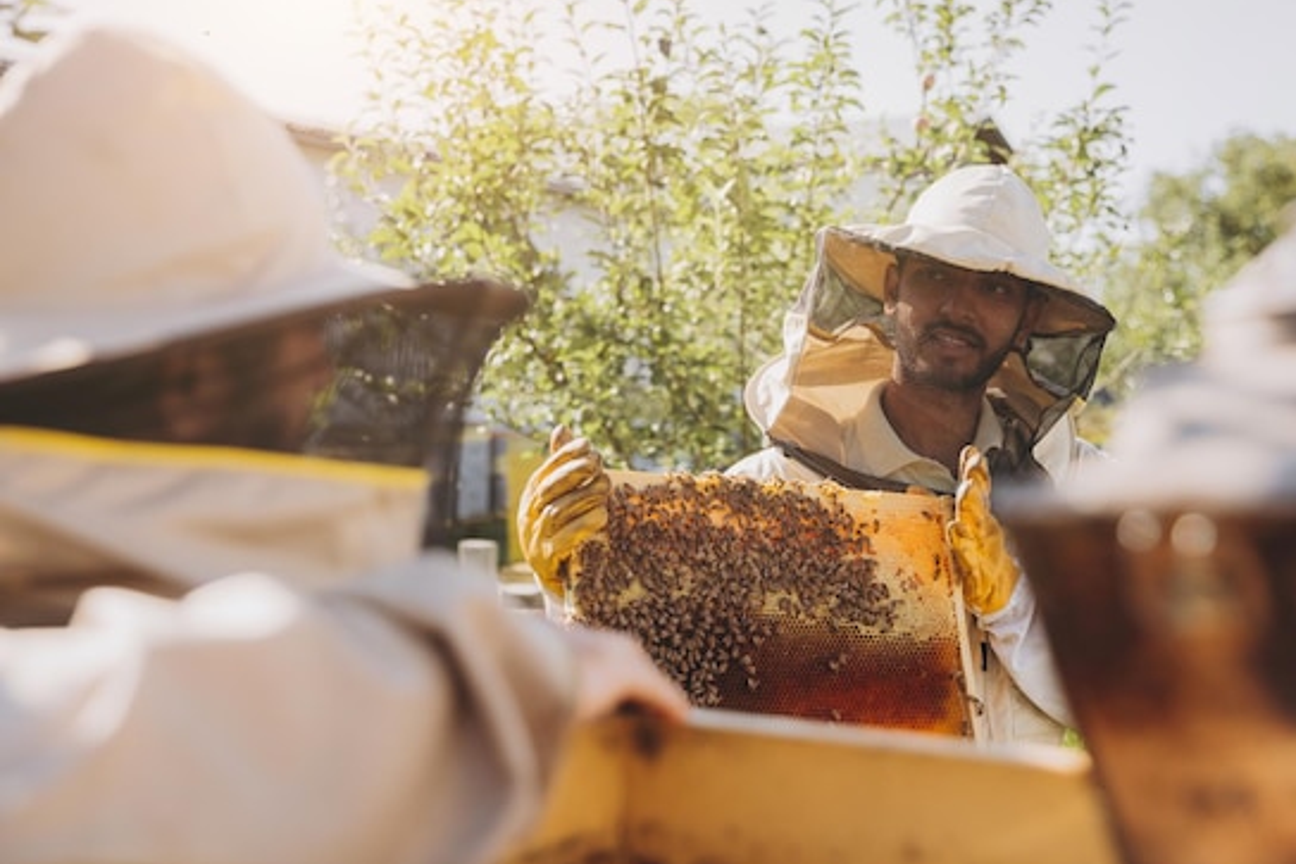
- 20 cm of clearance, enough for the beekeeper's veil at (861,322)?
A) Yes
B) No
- B
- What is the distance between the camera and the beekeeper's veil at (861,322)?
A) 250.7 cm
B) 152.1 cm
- A
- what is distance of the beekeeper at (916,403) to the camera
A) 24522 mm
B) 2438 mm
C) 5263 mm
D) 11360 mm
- B
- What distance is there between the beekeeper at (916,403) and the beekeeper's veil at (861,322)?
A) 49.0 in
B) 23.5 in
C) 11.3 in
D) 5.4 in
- D
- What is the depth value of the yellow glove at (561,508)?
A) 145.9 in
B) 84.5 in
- B
